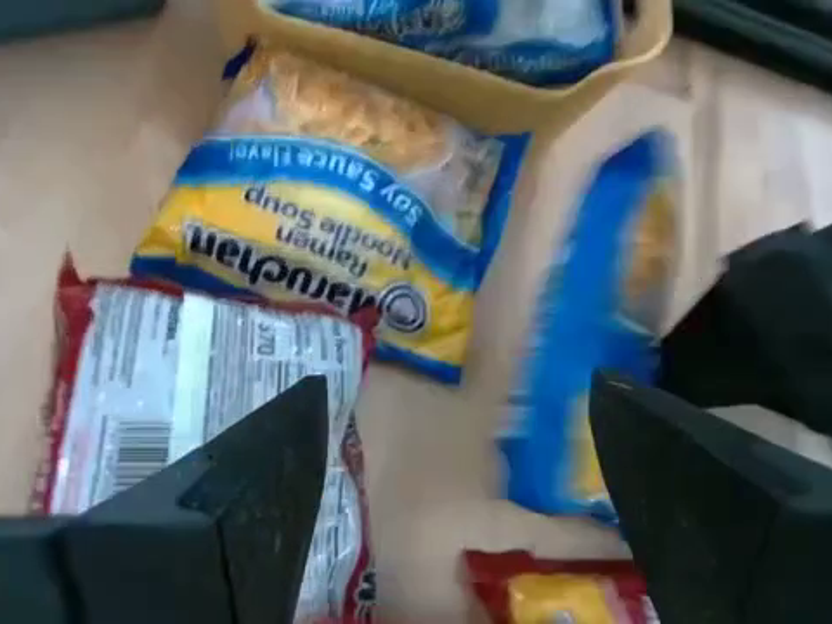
<question>The red-and-white packet at <175, 357> right of the gripper?</question>
<answer>No.</answer>
<question>Shift the hand to face the blue-and-yellow noodle packet at <337, 201>: how much over and up or down (cm)?</question>
<answer>Left: 3.3 centimeters, then up: 1.9 centimeters.</answer>
<question>Left or right of the claw is the blue noodle packet at <538, 42>?</question>
<answer>Right.</answer>
<question>Tell me whether the jaws would still fall short of the red-and-white packet at <175, 357> once pushed 10 centimeters along their axis.</question>
<answer>No.</answer>
<question>Using the camera on my hand, how far up or down is the blue noodle packet at <538, 42> from where I point (cm)?</question>
<answer>Up: 8.0 centimeters.</answer>
<question>Is the blue noodle packet at <538, 42> still farther away than 30 centimeters along the line the tool tip is pointing?</question>
<answer>No.</answer>
